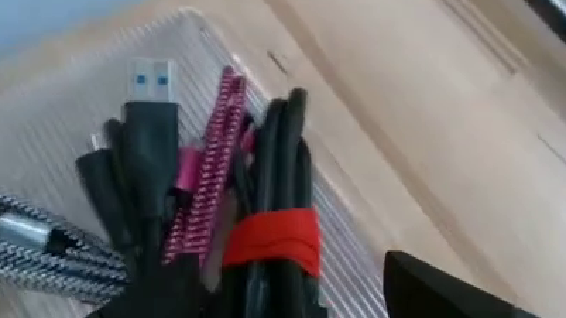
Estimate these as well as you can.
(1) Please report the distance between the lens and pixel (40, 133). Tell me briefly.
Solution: About 164 mm.
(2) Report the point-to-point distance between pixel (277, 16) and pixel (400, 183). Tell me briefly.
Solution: Somewhere around 81 mm.
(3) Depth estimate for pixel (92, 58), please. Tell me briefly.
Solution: About 175 mm.
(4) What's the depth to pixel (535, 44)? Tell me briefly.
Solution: Approximately 189 mm.
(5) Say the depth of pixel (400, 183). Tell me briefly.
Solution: It's about 168 mm away.
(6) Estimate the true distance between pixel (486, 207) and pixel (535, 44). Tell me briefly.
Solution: Looks like 71 mm.
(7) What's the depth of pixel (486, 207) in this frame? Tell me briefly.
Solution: 168 mm or so.
